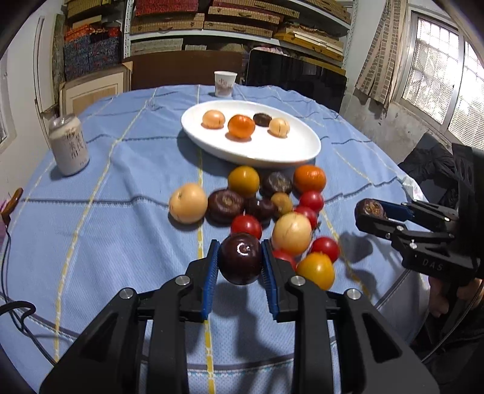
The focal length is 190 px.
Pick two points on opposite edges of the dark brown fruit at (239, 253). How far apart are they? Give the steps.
Actual size ~ 3.2 cm
Edge pixels: (239, 232), (239, 285)
Apparent size = 285 - 232 = 53 px
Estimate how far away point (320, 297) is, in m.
0.07
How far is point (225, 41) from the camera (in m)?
1.05
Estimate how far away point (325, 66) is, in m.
1.22
